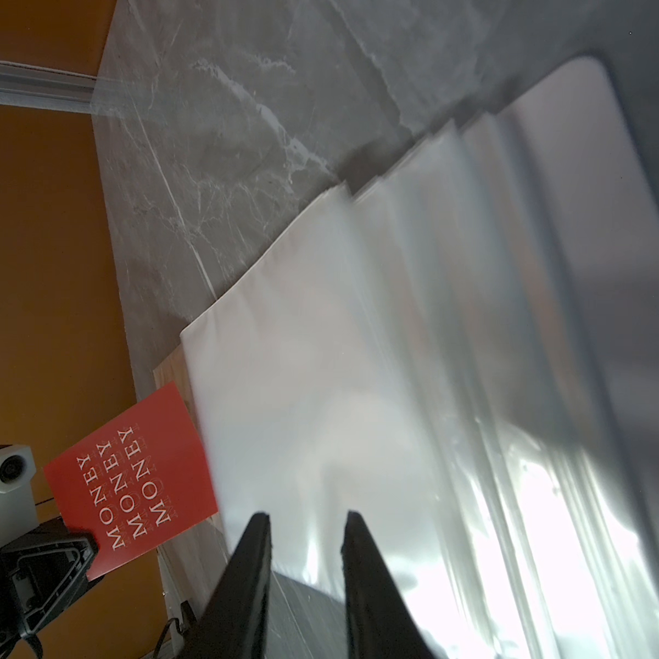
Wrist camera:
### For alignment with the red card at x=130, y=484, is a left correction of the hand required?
yes

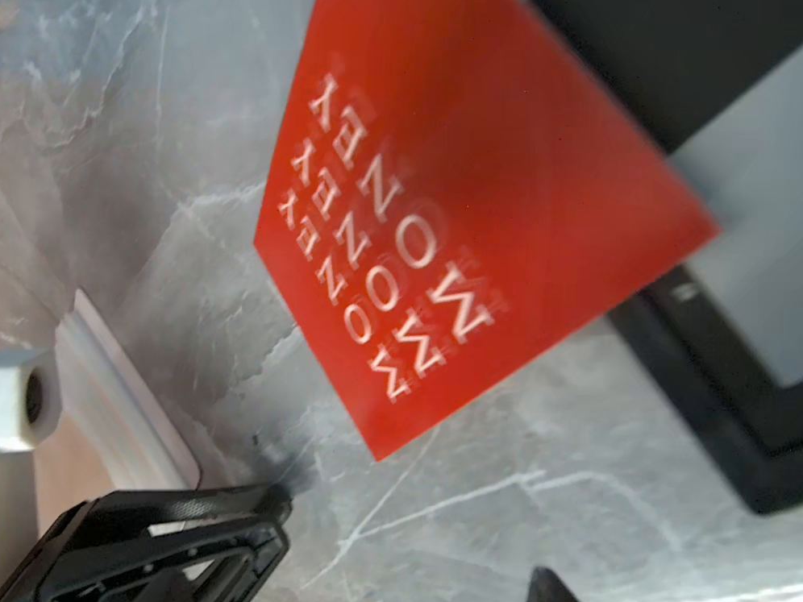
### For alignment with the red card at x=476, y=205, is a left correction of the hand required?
no

